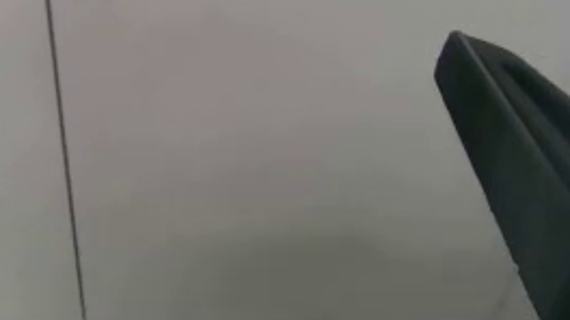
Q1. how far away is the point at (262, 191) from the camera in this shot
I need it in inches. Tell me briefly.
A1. The camera is 23.4 inches from the point at (262, 191).

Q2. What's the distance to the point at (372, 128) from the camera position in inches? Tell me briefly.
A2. 22.2 inches, roughly.

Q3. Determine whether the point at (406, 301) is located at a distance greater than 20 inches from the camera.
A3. yes

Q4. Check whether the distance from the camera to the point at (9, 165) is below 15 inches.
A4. no

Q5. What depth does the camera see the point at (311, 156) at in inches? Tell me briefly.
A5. I'd say 22.6 inches.

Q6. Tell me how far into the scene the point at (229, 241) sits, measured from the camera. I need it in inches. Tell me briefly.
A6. 25.0 inches, roughly.

